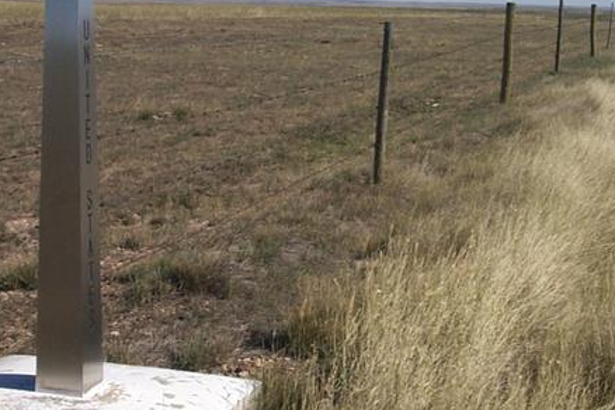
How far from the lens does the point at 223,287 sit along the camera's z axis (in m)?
5.25

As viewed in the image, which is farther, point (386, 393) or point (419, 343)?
point (419, 343)

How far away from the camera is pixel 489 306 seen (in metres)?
4.13

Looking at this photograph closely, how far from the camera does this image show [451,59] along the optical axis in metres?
28.7

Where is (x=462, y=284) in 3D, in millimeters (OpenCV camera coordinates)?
(760, 388, 4426)

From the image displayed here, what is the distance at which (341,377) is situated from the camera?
3.45 m

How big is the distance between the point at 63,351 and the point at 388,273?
175cm

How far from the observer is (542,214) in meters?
6.14

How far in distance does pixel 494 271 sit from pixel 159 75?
16.4 meters

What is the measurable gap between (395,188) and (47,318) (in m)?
4.90

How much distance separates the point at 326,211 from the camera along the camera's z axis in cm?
724

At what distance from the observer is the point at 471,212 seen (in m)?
6.33

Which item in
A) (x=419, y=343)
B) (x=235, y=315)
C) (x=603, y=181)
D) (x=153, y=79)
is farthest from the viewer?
(x=153, y=79)

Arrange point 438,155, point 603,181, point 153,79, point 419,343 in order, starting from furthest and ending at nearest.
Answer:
point 153,79, point 438,155, point 603,181, point 419,343

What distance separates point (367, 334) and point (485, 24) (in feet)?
235

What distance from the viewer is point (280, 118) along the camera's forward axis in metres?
14.0

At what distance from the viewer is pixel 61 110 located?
3297mm

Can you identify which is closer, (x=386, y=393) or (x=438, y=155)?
(x=386, y=393)

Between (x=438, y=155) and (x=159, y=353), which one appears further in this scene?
(x=438, y=155)

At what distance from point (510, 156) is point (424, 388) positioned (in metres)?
5.26

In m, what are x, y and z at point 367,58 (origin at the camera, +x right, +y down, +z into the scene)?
(1.88, -4.62, 28.43)

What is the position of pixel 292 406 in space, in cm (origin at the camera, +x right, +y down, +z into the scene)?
(-5, 72, 327)

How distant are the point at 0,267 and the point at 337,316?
2675mm
